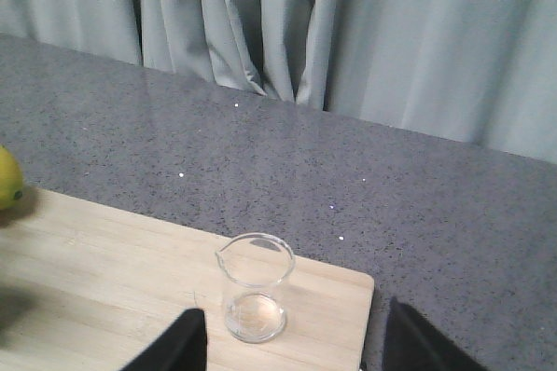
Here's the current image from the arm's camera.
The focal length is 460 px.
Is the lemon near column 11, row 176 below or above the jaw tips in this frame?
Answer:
Above
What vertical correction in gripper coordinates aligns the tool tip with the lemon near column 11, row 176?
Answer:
Down 3.0 centimetres
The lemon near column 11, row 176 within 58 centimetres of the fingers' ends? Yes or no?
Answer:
Yes
